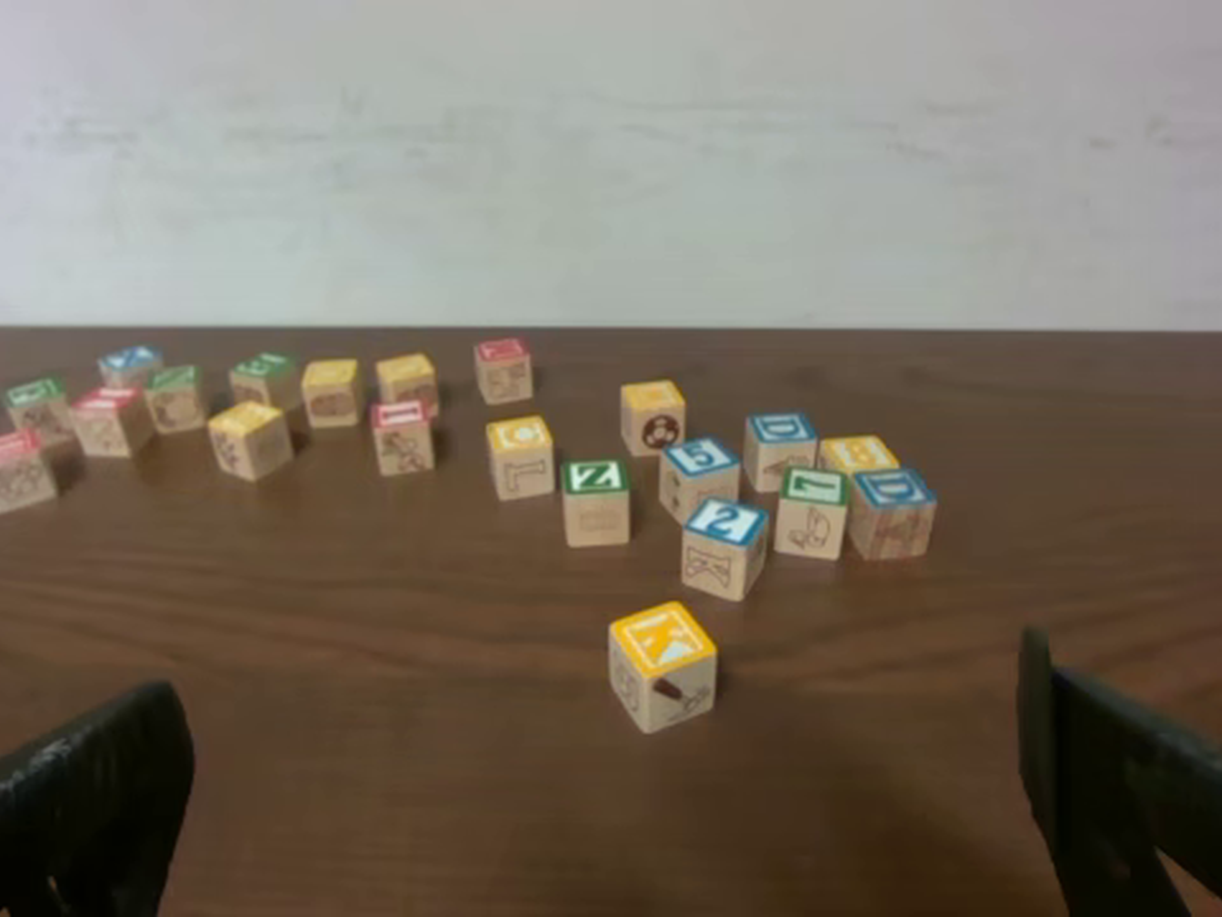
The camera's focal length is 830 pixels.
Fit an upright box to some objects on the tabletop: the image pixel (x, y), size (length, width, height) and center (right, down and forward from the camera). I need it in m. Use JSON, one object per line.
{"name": "wooden alphabet block", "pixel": [663, 668], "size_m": [0.031, 0.029, 0.032], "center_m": [0.018, 0.079, 0.306]}

